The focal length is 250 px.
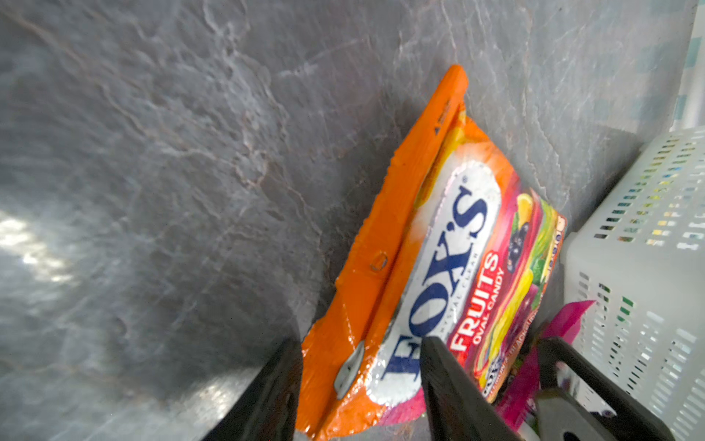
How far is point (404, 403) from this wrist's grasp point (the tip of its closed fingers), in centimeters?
3.7

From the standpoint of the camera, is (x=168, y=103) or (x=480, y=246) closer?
(x=168, y=103)

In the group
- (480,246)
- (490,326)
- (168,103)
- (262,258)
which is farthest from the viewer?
(490,326)

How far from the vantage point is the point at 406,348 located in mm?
96

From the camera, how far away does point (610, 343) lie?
0.196 m

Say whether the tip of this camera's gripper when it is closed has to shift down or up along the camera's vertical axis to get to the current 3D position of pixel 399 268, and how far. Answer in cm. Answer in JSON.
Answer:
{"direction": "up", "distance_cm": 3.2}

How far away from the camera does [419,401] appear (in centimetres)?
11.3

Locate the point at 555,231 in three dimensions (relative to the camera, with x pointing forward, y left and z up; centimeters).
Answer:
(16.5, -13.3, -1.1)

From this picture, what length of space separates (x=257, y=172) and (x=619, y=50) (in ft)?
0.874

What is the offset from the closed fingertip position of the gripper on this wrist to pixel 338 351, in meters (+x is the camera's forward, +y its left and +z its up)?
(-0.004, 0.007, 0.003)

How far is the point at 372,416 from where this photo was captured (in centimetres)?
10.0

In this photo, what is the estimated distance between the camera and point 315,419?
93mm

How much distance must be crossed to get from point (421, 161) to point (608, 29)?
0.629 feet

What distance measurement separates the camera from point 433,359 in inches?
3.06

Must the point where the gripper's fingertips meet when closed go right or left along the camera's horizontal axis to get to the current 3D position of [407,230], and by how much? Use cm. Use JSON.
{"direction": "right", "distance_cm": 1.8}

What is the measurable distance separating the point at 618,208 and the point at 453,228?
208 mm

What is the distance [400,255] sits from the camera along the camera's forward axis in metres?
0.088

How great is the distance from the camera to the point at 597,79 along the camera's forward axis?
173 mm

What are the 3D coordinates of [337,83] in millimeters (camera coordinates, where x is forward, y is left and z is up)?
(82, 6, 40)

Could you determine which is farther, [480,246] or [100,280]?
[480,246]

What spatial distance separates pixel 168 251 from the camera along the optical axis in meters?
0.069

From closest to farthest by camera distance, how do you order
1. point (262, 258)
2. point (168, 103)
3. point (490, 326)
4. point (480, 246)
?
1. point (168, 103)
2. point (262, 258)
3. point (480, 246)
4. point (490, 326)

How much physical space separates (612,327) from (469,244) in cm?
18.6

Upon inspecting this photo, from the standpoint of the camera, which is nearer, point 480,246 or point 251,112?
point 251,112

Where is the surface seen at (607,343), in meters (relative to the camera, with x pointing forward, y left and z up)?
(0.199, -0.203, -0.098)

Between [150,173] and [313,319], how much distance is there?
71 mm
